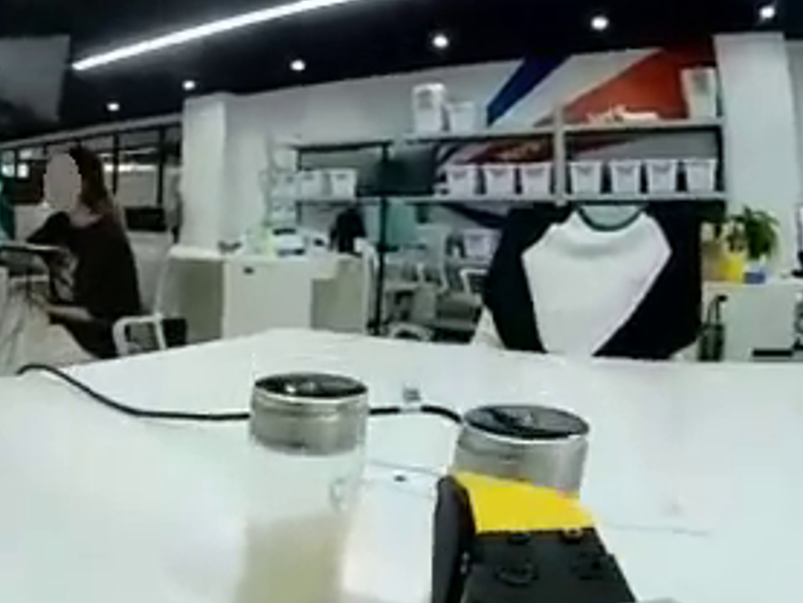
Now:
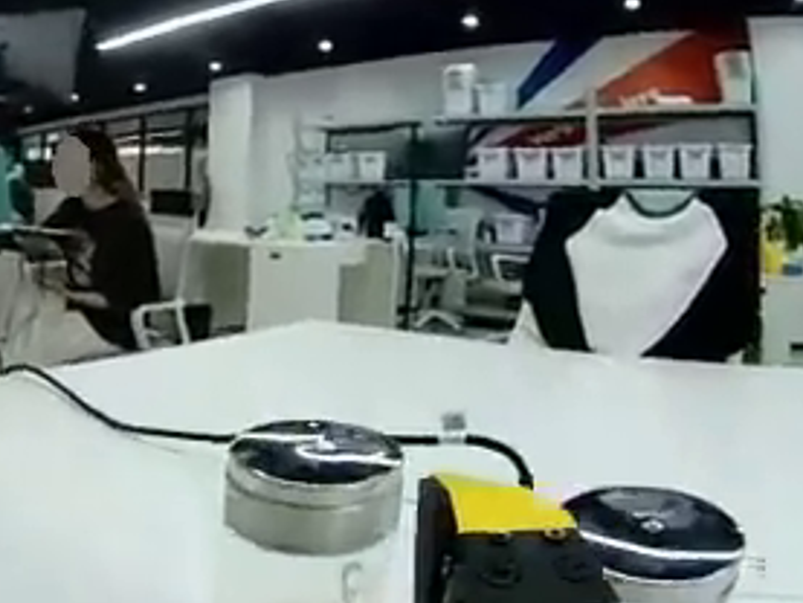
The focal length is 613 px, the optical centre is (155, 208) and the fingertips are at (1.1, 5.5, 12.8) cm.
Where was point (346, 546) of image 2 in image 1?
[332, 448]
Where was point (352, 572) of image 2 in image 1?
[337, 485]
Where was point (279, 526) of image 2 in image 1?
[287, 430]
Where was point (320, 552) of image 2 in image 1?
[315, 450]
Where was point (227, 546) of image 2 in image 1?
[248, 460]
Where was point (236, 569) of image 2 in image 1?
[255, 483]
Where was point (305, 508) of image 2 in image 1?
[304, 416]
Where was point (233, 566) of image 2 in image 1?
[253, 480]
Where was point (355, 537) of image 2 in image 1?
[338, 441]
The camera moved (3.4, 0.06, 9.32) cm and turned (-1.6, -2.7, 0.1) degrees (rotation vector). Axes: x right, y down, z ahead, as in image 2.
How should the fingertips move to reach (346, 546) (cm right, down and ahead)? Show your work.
Same point in image 1: (332, 448)
Lens distortion: too large to triangulate
Depth by eye ≈ 14.1 cm
Right of the camera ≈ 5.2 cm
Down from the camera ≈ 9.1 cm
From the fingertips = (right, down, depth) - fingertips = (5.2, 9.1, 14.1) - (1.1, 5.5, 12.8) = (4.1, 3.6, 1.3) cm
Between the fingers? no
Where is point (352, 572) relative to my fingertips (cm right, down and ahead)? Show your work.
Same point in image 1: (337, 485)
Lens distortion: too large to triangulate
Depth by eye ≈ 14.2 cm
Right of the camera ≈ 5.5 cm
Down from the camera ≈ 10.1 cm
From the fingertips = (right, down, depth) - fingertips = (5.5, 10.1, 14.2) - (1.1, 5.5, 12.8) = (4.4, 4.6, 1.4) cm
Between the fingers? no
